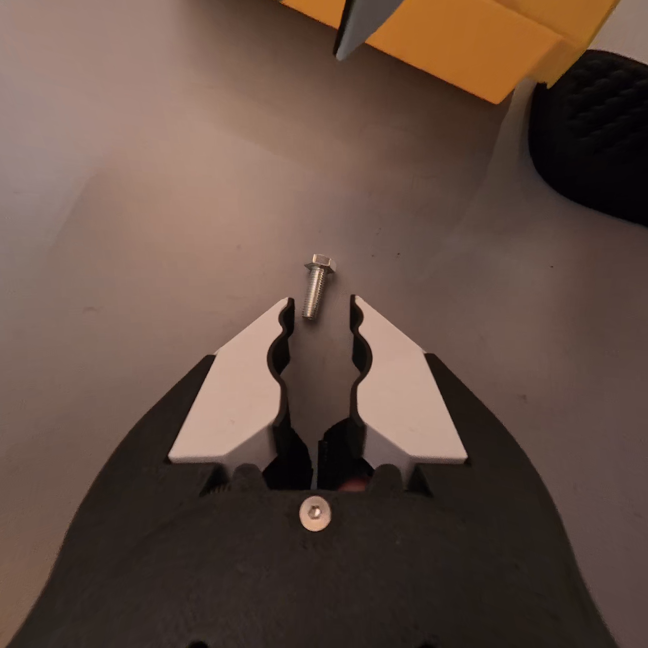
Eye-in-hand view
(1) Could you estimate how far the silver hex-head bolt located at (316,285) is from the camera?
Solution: 16.2 centimeters
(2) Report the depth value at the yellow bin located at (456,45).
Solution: 18.3 centimeters
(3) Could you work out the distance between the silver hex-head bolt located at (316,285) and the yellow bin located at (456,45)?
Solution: 19.0 centimeters
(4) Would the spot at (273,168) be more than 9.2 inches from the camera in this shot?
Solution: No
